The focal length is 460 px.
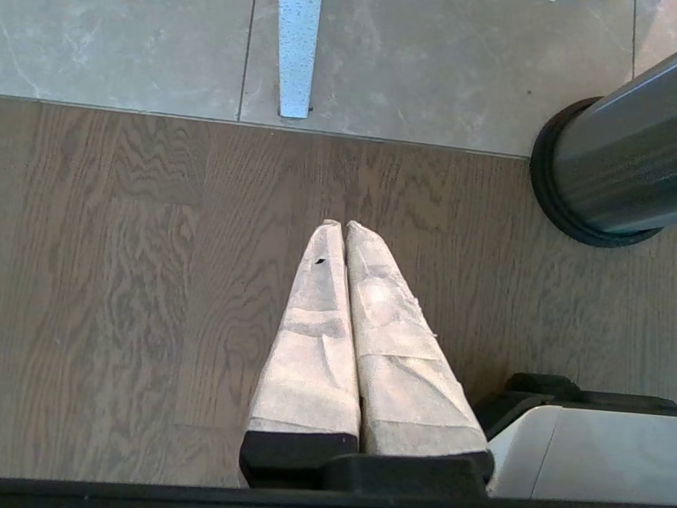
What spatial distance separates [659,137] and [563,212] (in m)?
0.20

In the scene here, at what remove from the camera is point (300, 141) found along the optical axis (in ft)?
2.29

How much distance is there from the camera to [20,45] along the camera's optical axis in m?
0.66

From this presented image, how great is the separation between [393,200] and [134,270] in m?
0.40

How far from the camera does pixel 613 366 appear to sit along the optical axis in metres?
0.72

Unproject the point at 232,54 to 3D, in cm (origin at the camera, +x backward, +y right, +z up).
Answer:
(-70.3, -16.6, 30.9)

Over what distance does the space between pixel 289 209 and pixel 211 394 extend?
0.950 feet

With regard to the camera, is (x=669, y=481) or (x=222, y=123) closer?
(x=669, y=481)

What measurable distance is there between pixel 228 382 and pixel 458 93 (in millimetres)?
564

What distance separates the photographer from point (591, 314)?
725 millimetres

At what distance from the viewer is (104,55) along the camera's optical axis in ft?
2.21

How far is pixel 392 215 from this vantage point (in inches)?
27.74

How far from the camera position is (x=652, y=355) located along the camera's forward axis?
0.73 metres

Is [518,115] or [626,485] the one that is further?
[518,115]

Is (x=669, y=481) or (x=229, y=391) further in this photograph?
(x=229, y=391)

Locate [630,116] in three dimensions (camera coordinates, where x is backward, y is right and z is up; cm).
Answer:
(-57.1, 34.1, 16.2)

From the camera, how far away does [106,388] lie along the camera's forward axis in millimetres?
615
